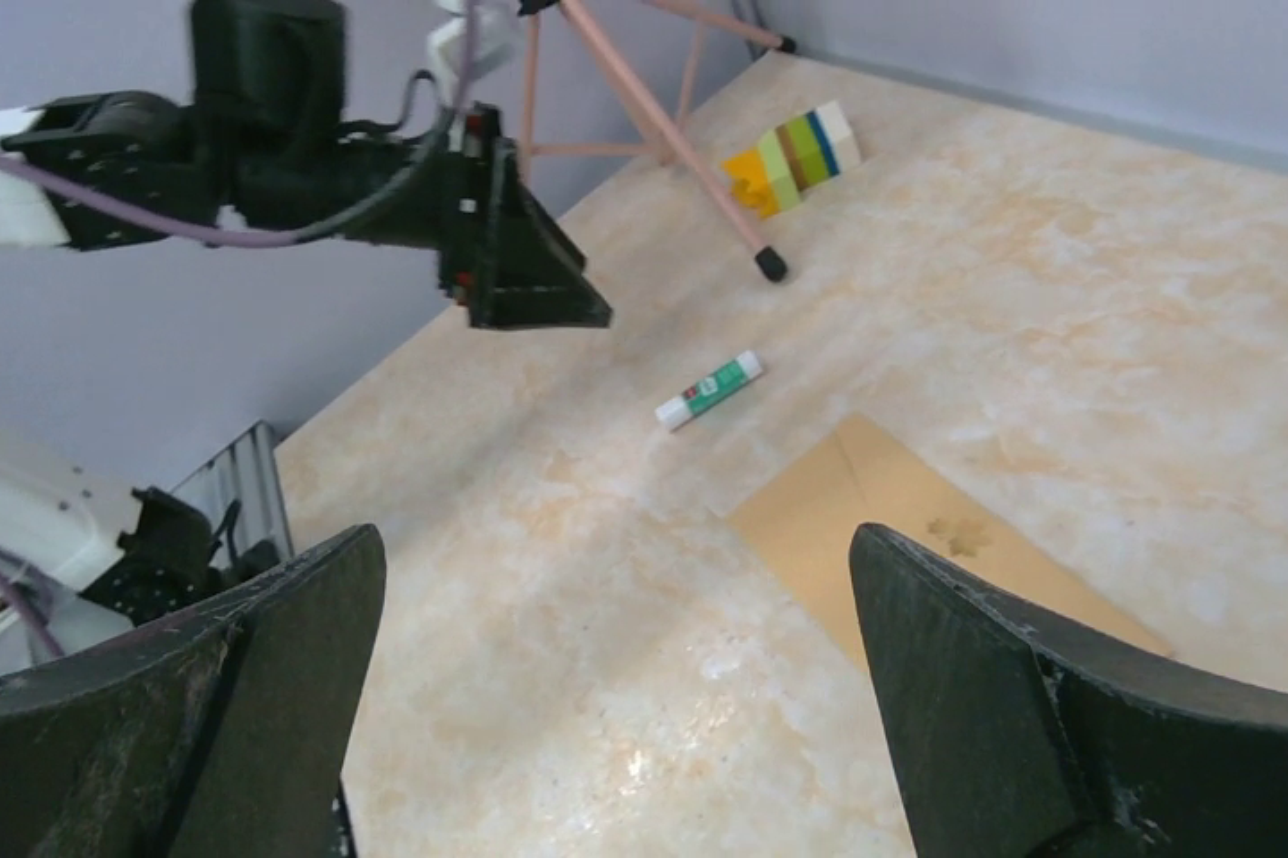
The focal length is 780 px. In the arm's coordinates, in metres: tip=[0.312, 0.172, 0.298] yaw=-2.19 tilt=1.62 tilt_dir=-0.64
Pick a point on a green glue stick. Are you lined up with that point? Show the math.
Green glue stick: pixel (741, 370)
Where the gripper would land if lowered vertically: below the image
Error right in the image ≈ -0.032 m
Error up in the image ≈ 0.325 m
Image right, in the arm's axes = (cos(yaw), sin(yaw)) = (cos(-2.19), sin(-2.19)) = (-0.580, -0.814)
Image up, in the arm's axes = (-sin(yaw), cos(yaw)) = (0.814, -0.580)
Move = error right × image right + error up × image up = -0.032 × (-0.580, -0.814) + 0.325 × (0.814, -0.580) = (0.283, -0.162) m
New position = tip + move = (0.312, 0.172) + (0.283, -0.162) = (0.595, 0.010) m
Length of the move = √(0.283² + (-0.162)²) = 0.326 m
Lined up (within 0.02 m)? 0.326 ≥ 0.02, so no
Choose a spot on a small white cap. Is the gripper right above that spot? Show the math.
Small white cap: pixel (673, 412)
Where the gripper would land if lowered vertically: below the image
Error right in the image ≈ -0.086 m
Error up in the image ≈ 0.311 m
Image right, in the arm's axes = (cos(yaw), sin(yaw)) = (cos(-2.19), sin(-2.19)) = (-0.580, -0.814)
Image up, in the arm's axes = (-sin(yaw), cos(yaw)) = (0.814, -0.580)
Move = error right × image right + error up × image up = -0.086 × (-0.580, -0.814) + 0.311 × (0.814, -0.580) = (0.303, -0.110) m
New position = tip + move = (0.312, 0.172) + (0.303, -0.110) = (0.615, 0.062) m
Length of the move = √(0.303² + (-0.110)²) = 0.322 m
Lined up (within 0.02 m)? 0.322 ≥ 0.02, so no
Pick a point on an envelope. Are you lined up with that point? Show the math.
Envelope: pixel (857, 481)
Where the gripper would land if lowered vertically: below the image
Error right in the image ≈ 0.027 m
Error up in the image ≈ 0.216 m
Image right, in the arm's axes = (cos(yaw), sin(yaw)) = (cos(-2.19), sin(-2.19)) = (-0.580, -0.814)
Image up, in the arm's axes = (-sin(yaw), cos(yaw)) = (0.814, -0.580)
Move = error right × image right + error up × image up = 0.027 × (-0.580, -0.814) + 0.216 × (0.814, -0.580) = (0.160, -0.147) m
New position = tip + move = (0.312, 0.172) + (0.160, -0.147) = (0.472, 0.025) m
Length of the move = √(0.160² + (-0.147)²) = 0.217 m
Lined up (within 0.02 m)? 0.217 ≥ 0.02, so no
